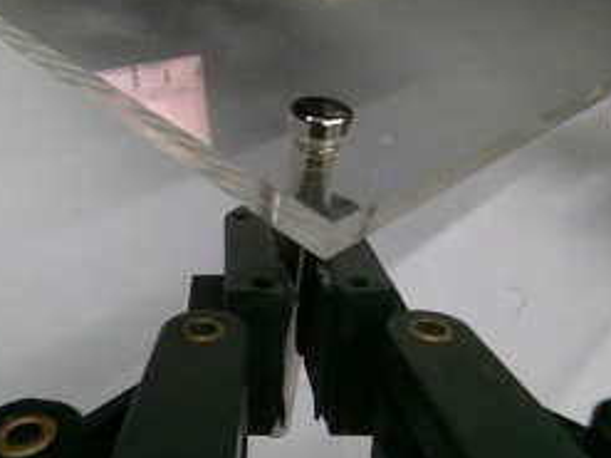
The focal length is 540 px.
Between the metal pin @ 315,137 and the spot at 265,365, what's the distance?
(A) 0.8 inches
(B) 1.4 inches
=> B
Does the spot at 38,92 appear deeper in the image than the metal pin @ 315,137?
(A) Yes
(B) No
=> A
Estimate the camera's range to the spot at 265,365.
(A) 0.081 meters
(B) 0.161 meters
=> A
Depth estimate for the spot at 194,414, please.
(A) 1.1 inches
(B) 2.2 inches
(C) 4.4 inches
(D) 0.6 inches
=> B
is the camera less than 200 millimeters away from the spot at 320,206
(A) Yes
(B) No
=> A
